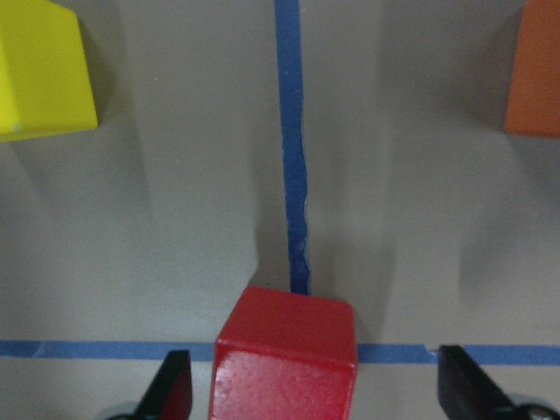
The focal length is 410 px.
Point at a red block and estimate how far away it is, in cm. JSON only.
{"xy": [286, 359], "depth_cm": 14.0}
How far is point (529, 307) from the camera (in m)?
0.172
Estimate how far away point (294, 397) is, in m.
0.142
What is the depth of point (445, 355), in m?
0.139
